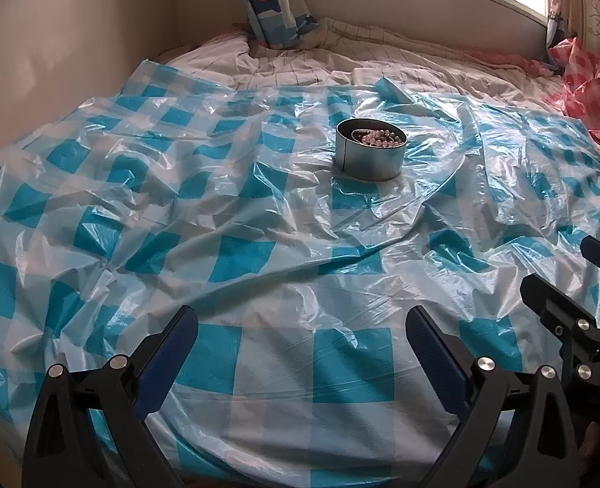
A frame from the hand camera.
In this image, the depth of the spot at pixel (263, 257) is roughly 24.4 cm.
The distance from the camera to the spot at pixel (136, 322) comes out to 19.1 cm.
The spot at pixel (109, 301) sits 20.8 cm from the camera.
